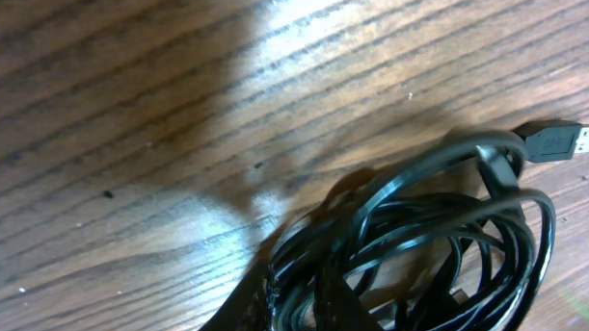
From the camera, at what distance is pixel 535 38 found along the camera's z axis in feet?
0.354

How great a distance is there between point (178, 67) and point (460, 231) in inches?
4.69

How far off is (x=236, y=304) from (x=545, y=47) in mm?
134

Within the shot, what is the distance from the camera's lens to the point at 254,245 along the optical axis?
115 mm

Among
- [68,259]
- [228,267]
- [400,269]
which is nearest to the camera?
[68,259]

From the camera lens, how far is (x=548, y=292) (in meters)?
0.226

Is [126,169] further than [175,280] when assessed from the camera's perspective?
No

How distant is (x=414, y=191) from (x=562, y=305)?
229 millimetres

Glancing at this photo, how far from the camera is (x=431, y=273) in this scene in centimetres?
16.2

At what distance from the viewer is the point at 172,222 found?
0.328 feet

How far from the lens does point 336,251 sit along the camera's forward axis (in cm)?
11.0

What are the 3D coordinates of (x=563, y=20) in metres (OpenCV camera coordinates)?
(0.094, -0.051, 0.108)

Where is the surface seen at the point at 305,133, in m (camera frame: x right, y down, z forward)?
(0.003, -0.010, 0.099)

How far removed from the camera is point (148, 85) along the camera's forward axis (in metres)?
0.079

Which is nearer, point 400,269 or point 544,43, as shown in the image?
point 544,43

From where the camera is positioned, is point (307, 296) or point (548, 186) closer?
point (307, 296)

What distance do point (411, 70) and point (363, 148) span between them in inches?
1.16

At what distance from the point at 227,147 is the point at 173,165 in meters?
0.016

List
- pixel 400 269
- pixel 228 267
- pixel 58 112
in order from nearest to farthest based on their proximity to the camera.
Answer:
pixel 58 112 → pixel 228 267 → pixel 400 269

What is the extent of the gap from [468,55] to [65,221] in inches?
5.30

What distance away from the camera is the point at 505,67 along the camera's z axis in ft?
0.361

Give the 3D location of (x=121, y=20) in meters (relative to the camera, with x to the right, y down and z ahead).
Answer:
(-0.039, -0.033, 0.070)

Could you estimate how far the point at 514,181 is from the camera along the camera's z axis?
0.409ft
